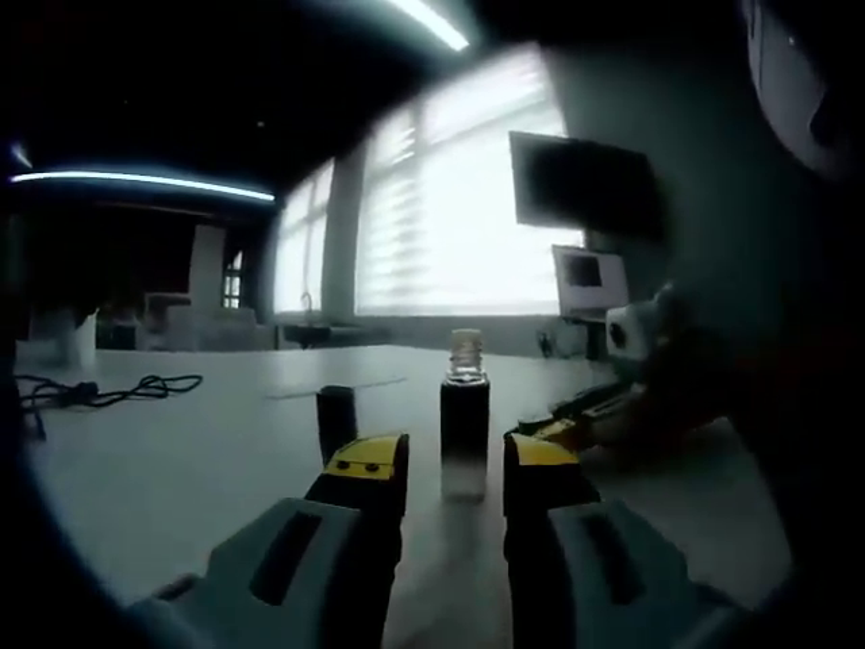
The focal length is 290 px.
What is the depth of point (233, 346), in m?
1.05
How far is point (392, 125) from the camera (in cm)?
213.3
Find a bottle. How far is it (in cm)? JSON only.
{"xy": [464, 402], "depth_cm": 16.4}
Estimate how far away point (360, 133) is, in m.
2.50
